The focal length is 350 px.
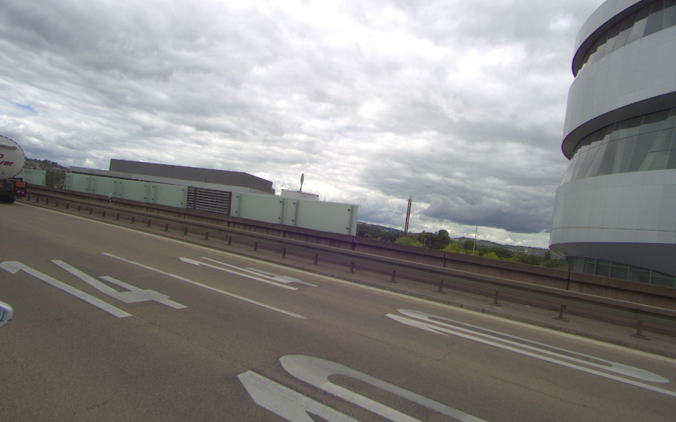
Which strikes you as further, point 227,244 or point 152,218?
point 152,218

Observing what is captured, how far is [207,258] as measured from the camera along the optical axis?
979 cm

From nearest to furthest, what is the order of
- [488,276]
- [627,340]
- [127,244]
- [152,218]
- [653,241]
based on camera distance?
[627,340]
[488,276]
[127,244]
[152,218]
[653,241]

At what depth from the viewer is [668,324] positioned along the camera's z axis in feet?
21.3

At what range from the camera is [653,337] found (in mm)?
7072

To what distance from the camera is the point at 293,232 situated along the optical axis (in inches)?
506

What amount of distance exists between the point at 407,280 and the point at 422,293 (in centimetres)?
176

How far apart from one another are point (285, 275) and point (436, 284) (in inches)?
173

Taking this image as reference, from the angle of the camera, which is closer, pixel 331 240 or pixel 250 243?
pixel 331 240

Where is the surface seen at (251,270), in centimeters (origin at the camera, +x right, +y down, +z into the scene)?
(-224, 123, 885)

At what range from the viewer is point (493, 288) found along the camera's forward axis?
8.05 meters

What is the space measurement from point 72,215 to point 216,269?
1360 centimetres

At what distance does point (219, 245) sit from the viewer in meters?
12.7

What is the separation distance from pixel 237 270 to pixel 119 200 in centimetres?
1405

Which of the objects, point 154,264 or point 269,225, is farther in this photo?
point 269,225

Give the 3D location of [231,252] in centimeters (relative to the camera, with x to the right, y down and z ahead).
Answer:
(-365, 104, 1173)

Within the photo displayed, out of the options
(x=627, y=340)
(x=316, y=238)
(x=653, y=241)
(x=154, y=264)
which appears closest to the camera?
(x=627, y=340)

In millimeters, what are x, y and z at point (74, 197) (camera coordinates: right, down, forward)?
(-16400, -1373, 21510)

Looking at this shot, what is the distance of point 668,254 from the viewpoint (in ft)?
108

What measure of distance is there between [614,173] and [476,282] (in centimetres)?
4059

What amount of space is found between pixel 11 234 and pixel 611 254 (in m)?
48.4

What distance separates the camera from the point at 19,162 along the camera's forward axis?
17771 millimetres

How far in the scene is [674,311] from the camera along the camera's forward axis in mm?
6445
